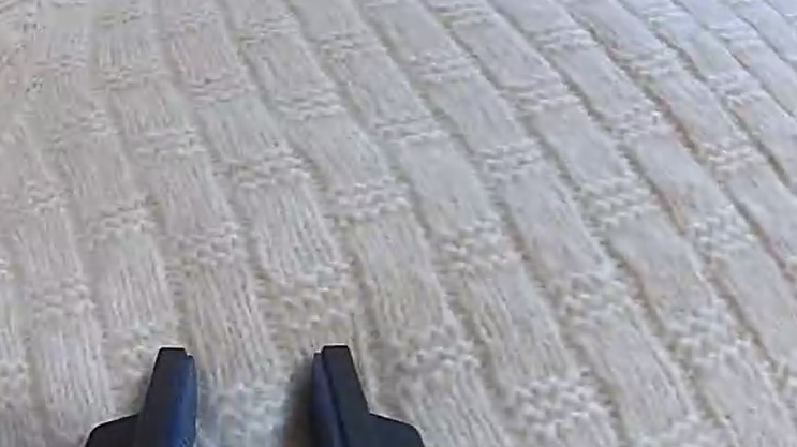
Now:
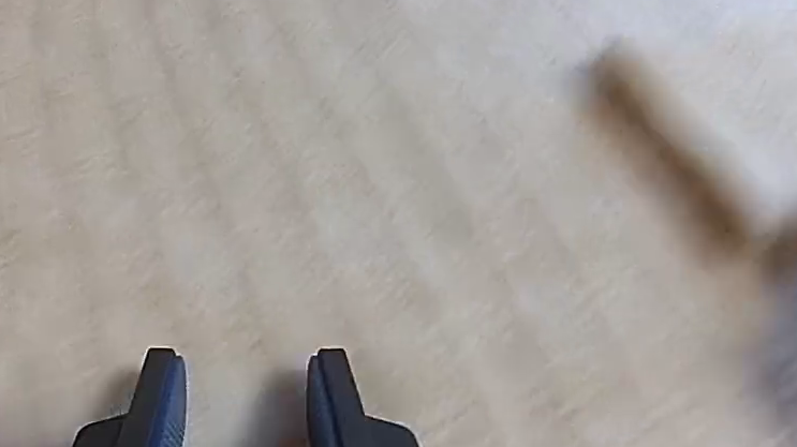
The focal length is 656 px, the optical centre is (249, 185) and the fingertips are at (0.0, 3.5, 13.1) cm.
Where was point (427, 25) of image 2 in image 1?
out of view
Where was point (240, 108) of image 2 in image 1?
[447, 46]
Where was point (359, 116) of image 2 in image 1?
[564, 52]
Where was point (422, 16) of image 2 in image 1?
out of view
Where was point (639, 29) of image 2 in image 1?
out of view
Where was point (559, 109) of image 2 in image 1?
[738, 47]
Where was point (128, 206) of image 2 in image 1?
[361, 136]
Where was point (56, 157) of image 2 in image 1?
[261, 98]
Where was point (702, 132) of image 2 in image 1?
out of view
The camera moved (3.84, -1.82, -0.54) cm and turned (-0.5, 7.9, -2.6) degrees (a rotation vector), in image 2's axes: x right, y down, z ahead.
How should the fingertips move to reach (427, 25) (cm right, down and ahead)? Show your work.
In image 1: out of view, so can't triangulate
Depth ≈ 21.1 cm
Right of the camera ≈ 6.0 cm
Down from the camera ≈ -5.4 cm
From the fingertips = (right, down, depth) - fingertips = (6.0, -5.4, 21.1) - (0.0, 3.5, 13.1) = (6.0, -8.9, 8.0) cm
Between the fingers? no
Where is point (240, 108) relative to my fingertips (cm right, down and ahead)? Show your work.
In image 1: (447, 46)
Lens distortion: too large to triangulate
Depth ≈ 19.2 cm
Right of the camera = (x - centre x) · depth / focal length = (240 - 249) · 19.2 / 656 = -0.3 cm
Down from the camera = (y - centre y) · depth / focal length = (108 - 185) · 19.2 / 656 = -2.3 cm
From the fingertips = (right, down, depth) - fingertips = (-0.3, -2.3, 19.2) - (0.0, 3.5, 13.1) = (-0.3, -5.8, 6.1) cm
Between the fingers? no
